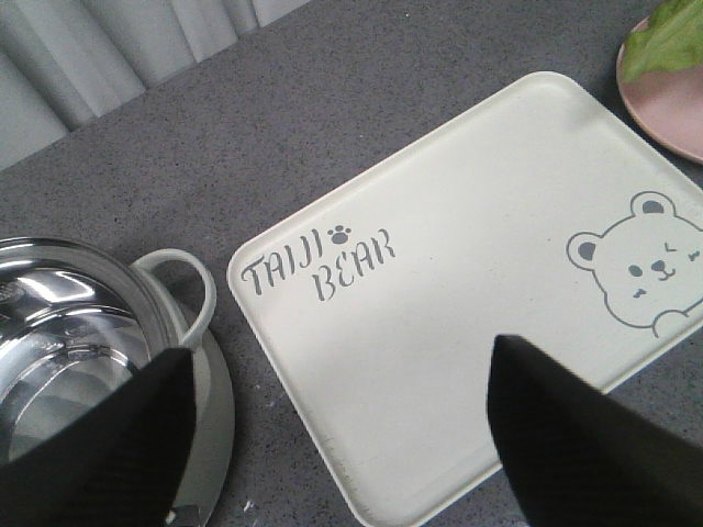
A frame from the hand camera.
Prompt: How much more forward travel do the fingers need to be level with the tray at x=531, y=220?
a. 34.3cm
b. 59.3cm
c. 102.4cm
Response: a.

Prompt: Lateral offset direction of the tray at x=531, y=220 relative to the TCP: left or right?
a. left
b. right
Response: b.

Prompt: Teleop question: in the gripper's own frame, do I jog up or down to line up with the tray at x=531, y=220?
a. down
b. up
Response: a.

